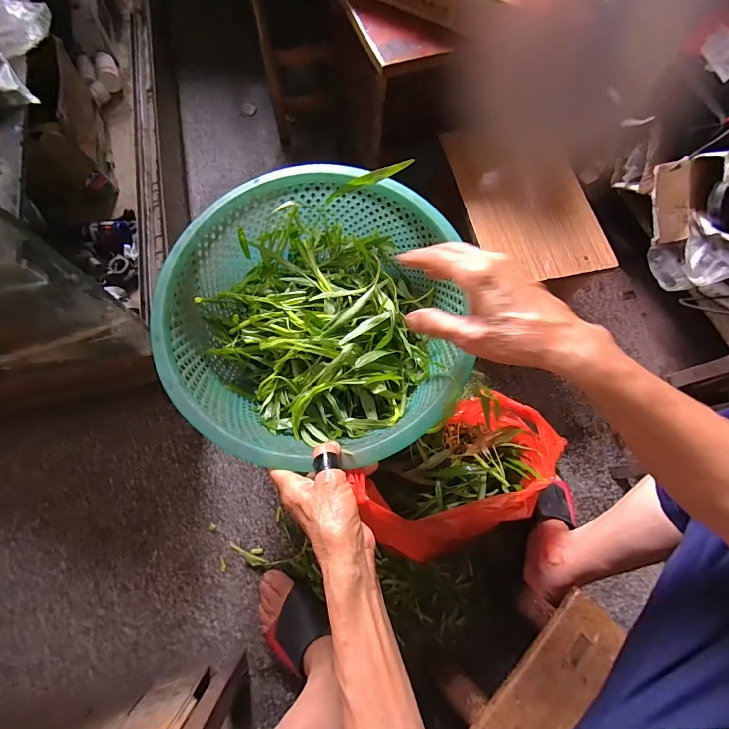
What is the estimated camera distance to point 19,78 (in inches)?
16.01

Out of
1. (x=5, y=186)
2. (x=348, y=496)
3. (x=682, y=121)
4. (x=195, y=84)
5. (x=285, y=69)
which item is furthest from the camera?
(x=195, y=84)

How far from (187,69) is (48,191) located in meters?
0.65

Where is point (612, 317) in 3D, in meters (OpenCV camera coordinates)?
(0.530, -0.101, 0.788)

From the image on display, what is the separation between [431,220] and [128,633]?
2.484 ft

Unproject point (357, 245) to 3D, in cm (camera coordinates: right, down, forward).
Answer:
(-1.0, -15.8, 49.4)

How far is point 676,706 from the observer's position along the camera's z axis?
310 mm

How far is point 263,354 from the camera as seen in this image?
48.3cm

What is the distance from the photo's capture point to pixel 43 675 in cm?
57.0

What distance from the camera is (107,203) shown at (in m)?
0.63

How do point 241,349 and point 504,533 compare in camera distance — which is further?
point 504,533

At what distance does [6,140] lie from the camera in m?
0.38

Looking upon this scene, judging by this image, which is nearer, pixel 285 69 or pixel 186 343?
pixel 186 343

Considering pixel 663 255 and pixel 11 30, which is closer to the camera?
pixel 11 30

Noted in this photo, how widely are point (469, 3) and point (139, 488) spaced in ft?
2.91

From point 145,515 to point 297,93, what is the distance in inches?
35.53

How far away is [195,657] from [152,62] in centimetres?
110.8

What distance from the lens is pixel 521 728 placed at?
40.6 centimetres

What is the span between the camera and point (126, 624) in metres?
0.58

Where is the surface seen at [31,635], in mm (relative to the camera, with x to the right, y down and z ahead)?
(-531, 432, 589)

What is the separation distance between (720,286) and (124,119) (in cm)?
113.6

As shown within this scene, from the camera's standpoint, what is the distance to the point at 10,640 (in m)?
0.59

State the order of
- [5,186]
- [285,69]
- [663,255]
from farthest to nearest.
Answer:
[285,69] > [663,255] > [5,186]
